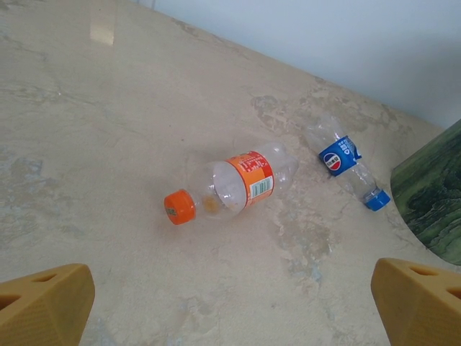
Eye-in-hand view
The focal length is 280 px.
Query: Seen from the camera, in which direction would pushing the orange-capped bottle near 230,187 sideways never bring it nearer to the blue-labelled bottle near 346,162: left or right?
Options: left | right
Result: left
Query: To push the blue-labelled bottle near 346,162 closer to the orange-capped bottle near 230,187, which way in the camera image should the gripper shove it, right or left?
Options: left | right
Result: left
